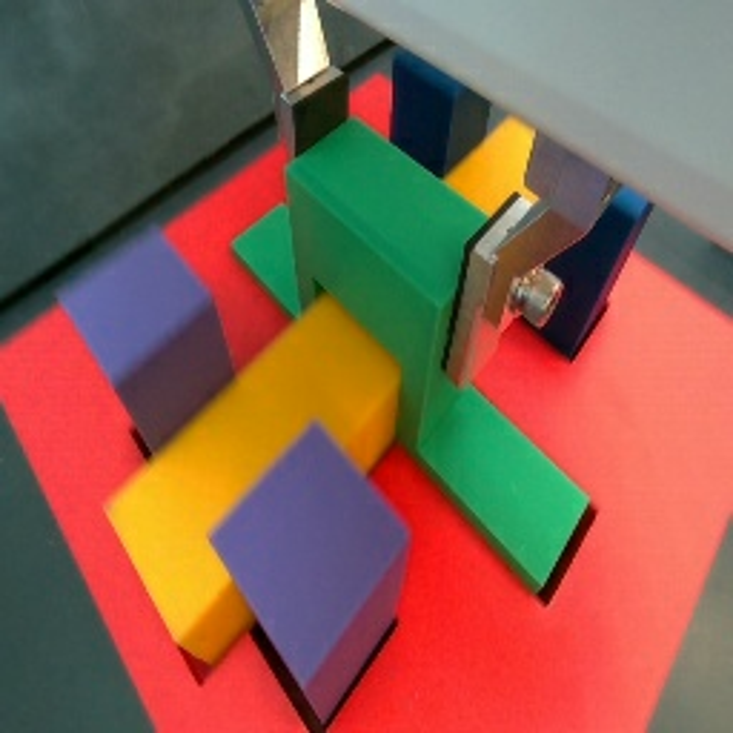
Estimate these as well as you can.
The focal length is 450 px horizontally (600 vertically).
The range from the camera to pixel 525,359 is 7.0 in.
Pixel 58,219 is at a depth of 10.6 in.
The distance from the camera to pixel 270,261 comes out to 7.7 in.
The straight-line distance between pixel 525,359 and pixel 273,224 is 4.7 in.
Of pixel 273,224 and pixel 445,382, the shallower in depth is pixel 445,382.
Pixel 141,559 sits 4.5 in from the camera.
